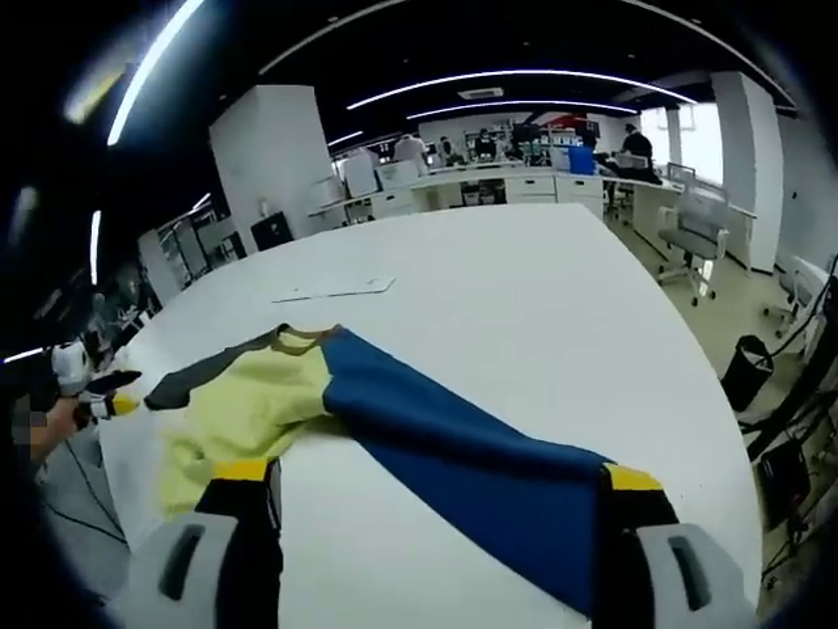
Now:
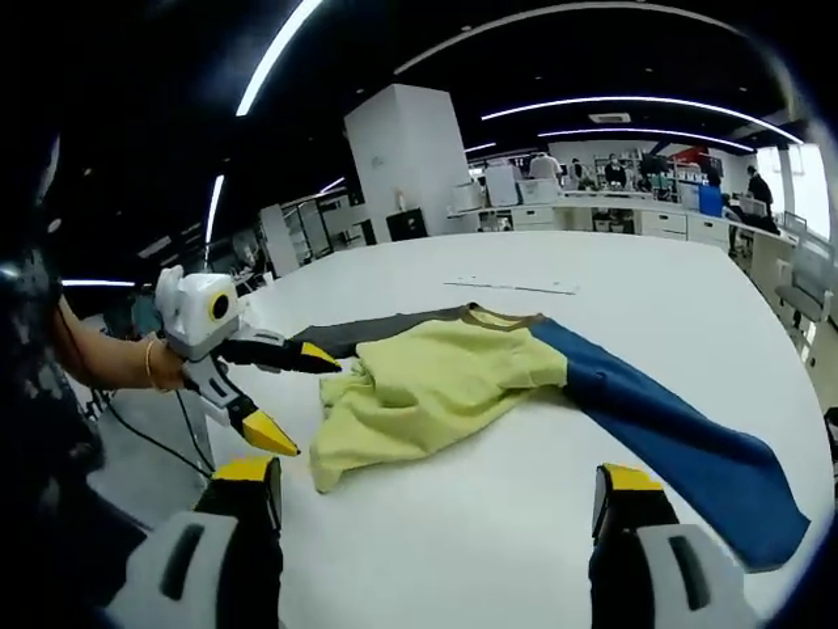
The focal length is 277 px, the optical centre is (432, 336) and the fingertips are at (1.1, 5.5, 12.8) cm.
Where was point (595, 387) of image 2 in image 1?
[355, 414]
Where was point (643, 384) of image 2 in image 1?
[421, 398]
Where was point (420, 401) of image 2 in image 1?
[205, 451]
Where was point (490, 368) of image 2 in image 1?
[270, 404]
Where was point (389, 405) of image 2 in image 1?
[198, 456]
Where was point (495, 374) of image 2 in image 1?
[272, 410]
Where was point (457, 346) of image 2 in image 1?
[256, 380]
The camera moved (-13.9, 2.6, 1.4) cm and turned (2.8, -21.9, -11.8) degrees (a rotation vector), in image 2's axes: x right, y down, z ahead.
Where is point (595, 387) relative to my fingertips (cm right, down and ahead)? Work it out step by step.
Same point in image 1: (355, 414)
Lens distortion: too large to triangulate
Estimated depth ≈ 21.7 cm
Right of the camera ≈ 14.7 cm
Down from the camera ≈ 4.6 cm
Offset = (right, down, depth) - fingertips = (14.7, 4.6, 21.7) - (1.1, 5.5, 12.8) = (13.6, -0.9, 8.9) cm
Would the fingertips close on that exact spot? no
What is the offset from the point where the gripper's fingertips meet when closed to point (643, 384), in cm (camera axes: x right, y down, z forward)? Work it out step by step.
Same point in image 1: (421, 398)
Lens distortion: too large to triangulate
Estimated depth ≈ 20.9 cm
Right of the camera ≈ 20.5 cm
Down from the camera ≈ 4.6 cm
Offset = (right, down, depth) - fingertips = (20.5, 4.6, 20.9) - (1.1, 5.5, 12.8) = (19.4, -0.9, 8.1) cm
Would the fingertips close on that exact spot? no
